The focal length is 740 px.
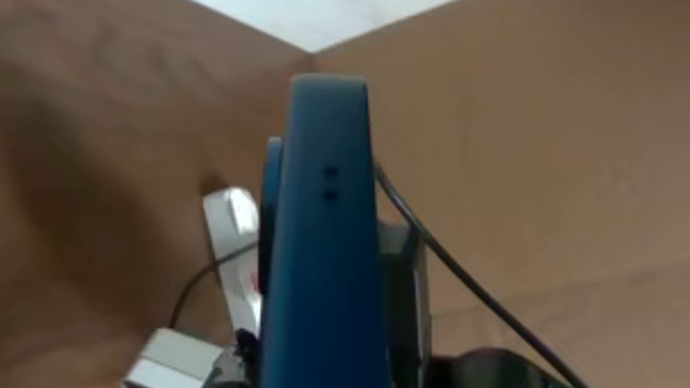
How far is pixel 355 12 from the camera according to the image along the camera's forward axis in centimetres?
95.8

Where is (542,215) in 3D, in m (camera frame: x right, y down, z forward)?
(0.258, 0.027, 0.994)

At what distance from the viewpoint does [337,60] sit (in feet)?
3.567

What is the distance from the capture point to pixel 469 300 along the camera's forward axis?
1.026 meters

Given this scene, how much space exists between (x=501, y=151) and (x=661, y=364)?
32.7 centimetres

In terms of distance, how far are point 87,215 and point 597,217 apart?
2.224ft

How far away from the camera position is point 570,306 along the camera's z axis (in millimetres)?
989

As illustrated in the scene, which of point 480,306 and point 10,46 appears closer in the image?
point 10,46

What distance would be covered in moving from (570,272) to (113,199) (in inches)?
25.47

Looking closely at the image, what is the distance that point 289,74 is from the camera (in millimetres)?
996

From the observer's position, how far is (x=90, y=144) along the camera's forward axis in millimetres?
535

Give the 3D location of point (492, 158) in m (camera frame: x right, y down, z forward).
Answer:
(0.197, -0.049, 1.012)

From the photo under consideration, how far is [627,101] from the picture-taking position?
0.944 meters

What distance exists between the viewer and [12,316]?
0.424m

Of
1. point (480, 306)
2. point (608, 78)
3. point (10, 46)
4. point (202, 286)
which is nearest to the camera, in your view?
point (10, 46)

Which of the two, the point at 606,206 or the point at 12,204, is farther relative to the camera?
the point at 606,206

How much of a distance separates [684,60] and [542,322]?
377mm

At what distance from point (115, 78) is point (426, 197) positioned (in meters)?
0.559

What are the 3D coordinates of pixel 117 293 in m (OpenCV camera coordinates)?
(-0.161, 0.069, 0.522)

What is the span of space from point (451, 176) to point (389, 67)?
0.179 meters

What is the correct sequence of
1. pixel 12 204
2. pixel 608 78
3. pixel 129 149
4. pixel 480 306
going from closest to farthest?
1. pixel 12 204
2. pixel 129 149
3. pixel 608 78
4. pixel 480 306

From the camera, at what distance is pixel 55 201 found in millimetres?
484

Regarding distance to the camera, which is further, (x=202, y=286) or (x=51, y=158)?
(x=202, y=286)
